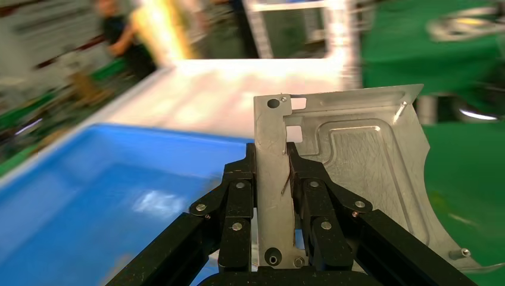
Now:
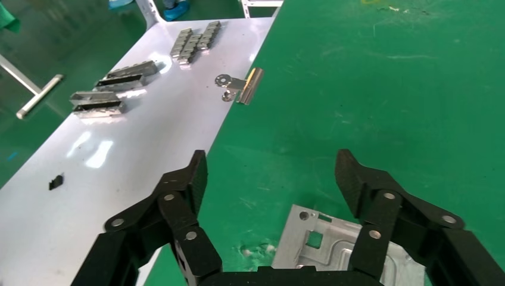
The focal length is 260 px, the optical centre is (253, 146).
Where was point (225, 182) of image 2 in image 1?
out of view
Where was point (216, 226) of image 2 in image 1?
out of view
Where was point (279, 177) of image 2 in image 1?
out of view
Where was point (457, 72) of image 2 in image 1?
out of view
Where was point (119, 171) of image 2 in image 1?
out of view
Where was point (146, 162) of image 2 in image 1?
out of view
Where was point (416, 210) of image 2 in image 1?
on the gripper
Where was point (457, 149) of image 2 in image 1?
out of view
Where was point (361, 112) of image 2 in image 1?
out of view
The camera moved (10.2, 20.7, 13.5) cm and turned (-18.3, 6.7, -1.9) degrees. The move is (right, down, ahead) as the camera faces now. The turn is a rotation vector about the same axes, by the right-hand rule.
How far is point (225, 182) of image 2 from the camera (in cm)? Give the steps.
Match in image 1: out of view, so can't triangulate
Depth ≈ 28.7 cm
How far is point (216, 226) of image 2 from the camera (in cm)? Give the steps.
Match in image 1: out of view, so can't triangulate
Depth ≈ 25.9 cm
